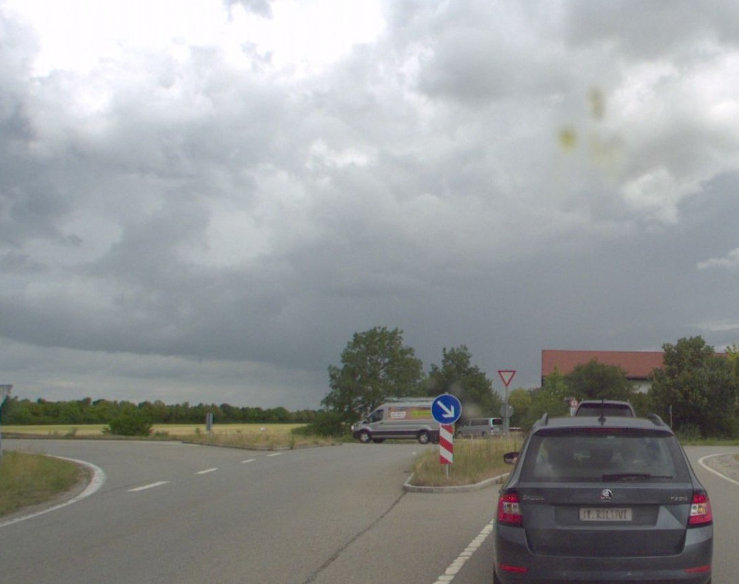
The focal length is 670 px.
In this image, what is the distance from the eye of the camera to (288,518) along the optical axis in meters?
9.71

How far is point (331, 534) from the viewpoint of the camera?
8.33 m

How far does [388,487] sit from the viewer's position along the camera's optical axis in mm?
13106

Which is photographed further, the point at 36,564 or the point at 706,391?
the point at 706,391

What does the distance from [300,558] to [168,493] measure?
7569 mm

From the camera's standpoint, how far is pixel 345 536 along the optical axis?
26.6 ft

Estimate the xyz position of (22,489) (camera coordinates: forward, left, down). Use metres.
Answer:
(15.58, 6.53, 4.01)

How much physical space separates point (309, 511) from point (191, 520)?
1535mm

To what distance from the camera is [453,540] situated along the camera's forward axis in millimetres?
7422

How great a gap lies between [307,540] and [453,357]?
60283 millimetres

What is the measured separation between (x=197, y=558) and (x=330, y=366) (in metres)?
47.5

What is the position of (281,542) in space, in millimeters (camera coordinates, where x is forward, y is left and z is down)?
(7982, 957, 2825)

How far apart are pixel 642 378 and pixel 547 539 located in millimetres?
64777

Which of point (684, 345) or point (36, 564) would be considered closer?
point (36, 564)

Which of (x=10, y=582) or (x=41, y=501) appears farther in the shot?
(x=41, y=501)

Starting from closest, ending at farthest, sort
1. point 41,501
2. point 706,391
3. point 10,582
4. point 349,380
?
1. point 10,582
2. point 41,501
3. point 706,391
4. point 349,380

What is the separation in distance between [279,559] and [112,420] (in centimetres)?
5141

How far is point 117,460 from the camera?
2340 centimetres

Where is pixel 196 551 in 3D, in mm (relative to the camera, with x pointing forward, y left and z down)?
(7749, 1770, 2767)

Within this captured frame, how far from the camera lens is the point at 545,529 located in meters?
4.16

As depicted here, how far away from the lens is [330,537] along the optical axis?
8.15m

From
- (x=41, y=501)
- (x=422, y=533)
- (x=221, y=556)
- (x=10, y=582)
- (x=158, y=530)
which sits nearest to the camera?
(x=10, y=582)

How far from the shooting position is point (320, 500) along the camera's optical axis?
11.6 metres
